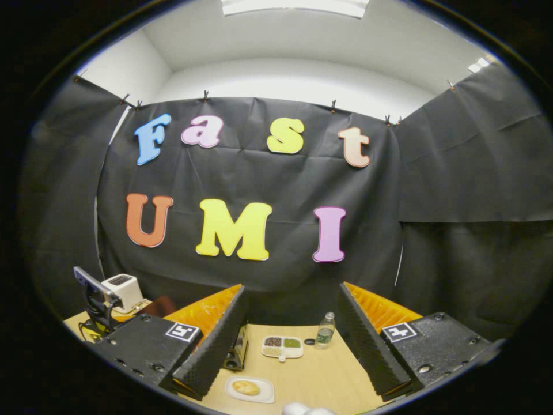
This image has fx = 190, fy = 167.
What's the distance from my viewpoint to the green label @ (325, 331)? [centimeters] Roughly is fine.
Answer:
50 centimeters
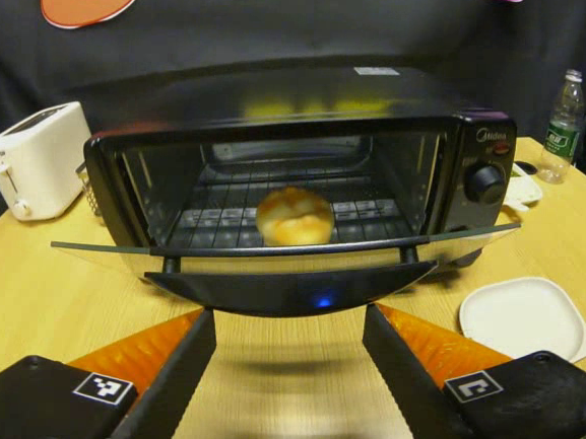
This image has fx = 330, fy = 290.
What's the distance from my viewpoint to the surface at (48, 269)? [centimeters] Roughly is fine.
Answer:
33 centimeters
